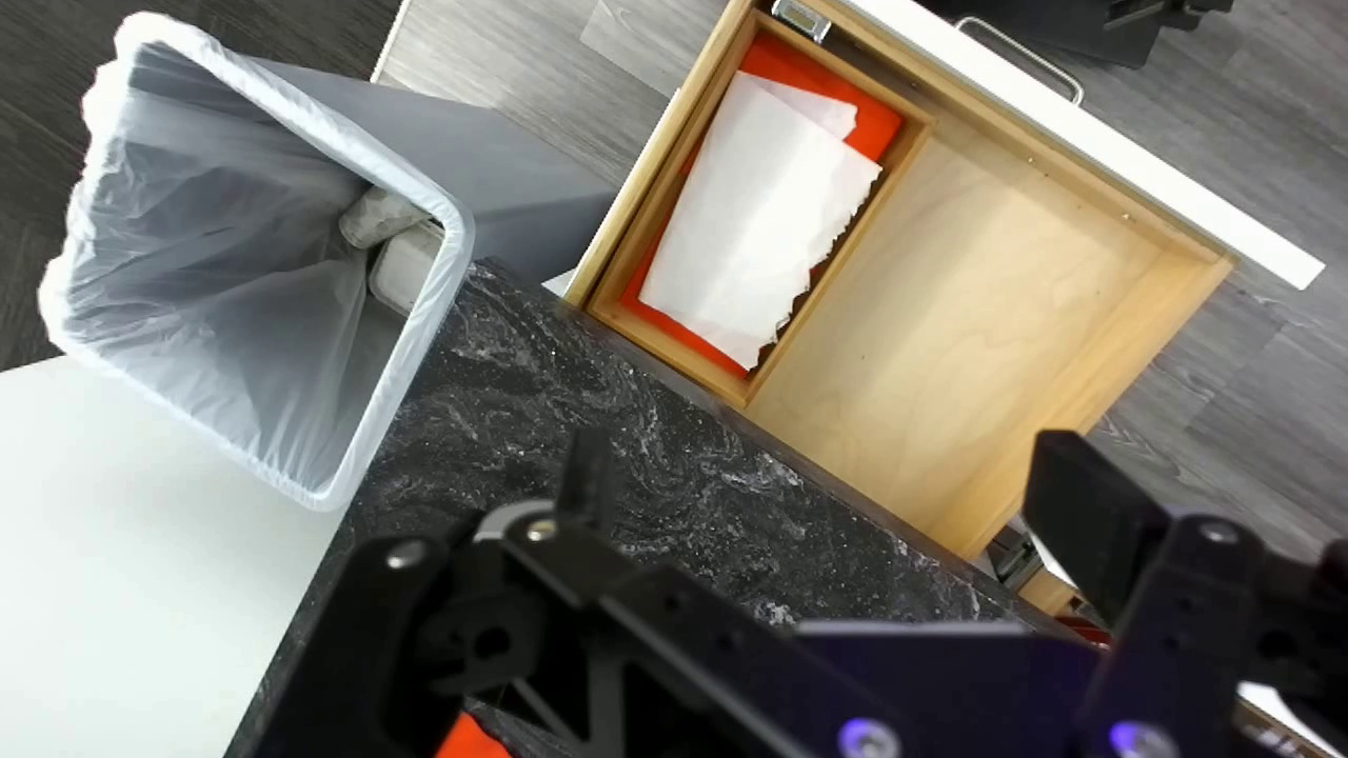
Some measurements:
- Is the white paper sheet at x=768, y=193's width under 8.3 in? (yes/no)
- Yes
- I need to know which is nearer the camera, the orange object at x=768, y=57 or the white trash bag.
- The orange object, I think.
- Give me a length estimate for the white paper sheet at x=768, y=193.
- My estimate is 7.7 in.
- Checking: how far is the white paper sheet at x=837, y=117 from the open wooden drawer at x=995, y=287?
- Best guess: 7.4 in.
